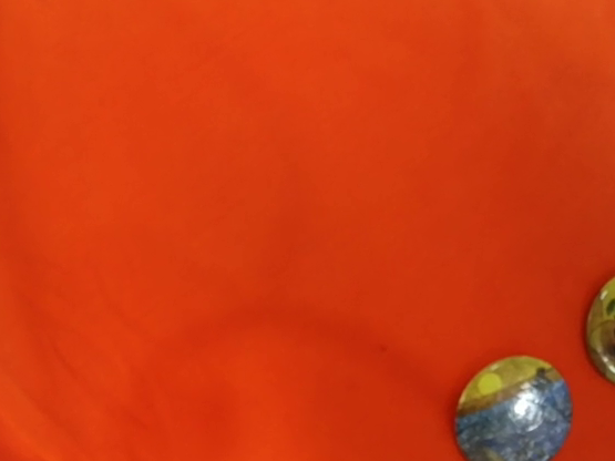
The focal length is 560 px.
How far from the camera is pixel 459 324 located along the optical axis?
0.626ft

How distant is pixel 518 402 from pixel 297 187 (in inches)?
4.19

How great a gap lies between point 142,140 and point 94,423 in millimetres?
96

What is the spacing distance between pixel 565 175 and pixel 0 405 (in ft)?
0.712

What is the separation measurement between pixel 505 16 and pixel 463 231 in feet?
0.286

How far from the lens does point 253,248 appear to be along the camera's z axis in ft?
0.610

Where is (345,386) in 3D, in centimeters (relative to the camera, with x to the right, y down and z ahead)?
(1.3, 5.2, 18.4)

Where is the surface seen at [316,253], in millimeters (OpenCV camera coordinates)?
(3, 8, 188)

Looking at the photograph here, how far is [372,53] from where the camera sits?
7.79 inches

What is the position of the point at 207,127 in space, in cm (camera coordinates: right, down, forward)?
(-3.4, -3.5, 18.9)

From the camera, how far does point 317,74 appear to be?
195 mm

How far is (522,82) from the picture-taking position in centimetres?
20.3

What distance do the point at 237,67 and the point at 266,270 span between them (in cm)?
7.1

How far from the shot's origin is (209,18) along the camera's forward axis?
193 millimetres

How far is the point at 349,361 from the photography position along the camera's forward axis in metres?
0.185

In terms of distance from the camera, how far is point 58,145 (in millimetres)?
182

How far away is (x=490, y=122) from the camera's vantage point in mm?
200

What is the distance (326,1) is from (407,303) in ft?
0.367
